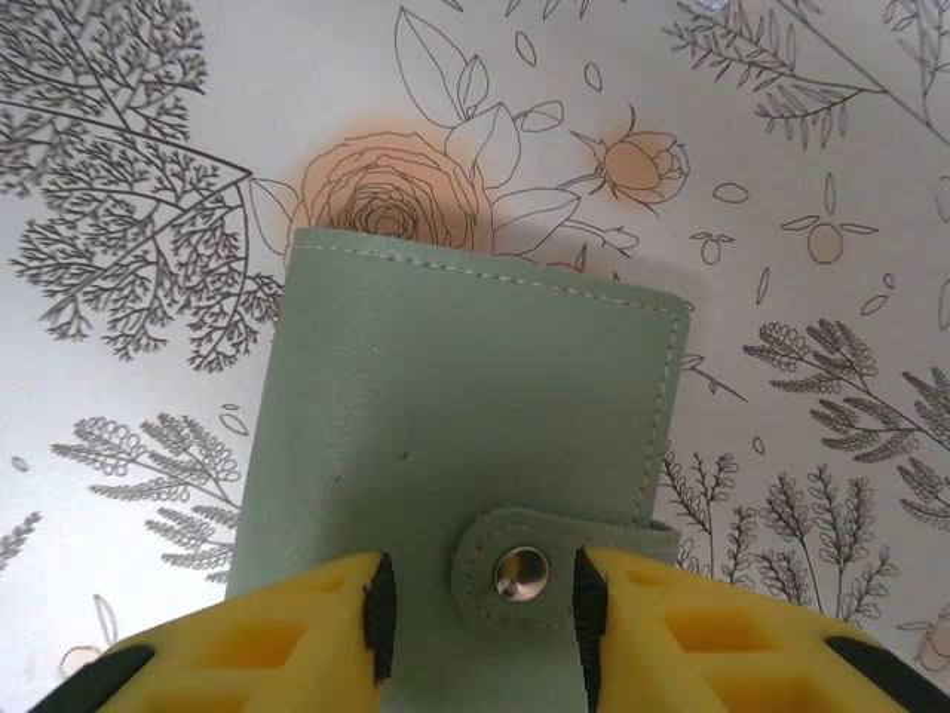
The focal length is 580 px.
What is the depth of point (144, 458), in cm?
11.1
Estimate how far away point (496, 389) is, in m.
0.10
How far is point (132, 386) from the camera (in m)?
0.11
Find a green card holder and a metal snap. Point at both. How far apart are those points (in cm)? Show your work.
Green card holder: at (466, 407), depth ≈ 9.9 cm
Metal snap: at (523, 572), depth ≈ 9.8 cm
Offset across the image ≈ 3.0 cm
Depth offset = 9.9 - 9.8 = 0.1 cm
Distance = sqrt(offset across the image^2 + depth offset^2) = sqrt(3.0^2 + 0.1^2) = 3.0 cm
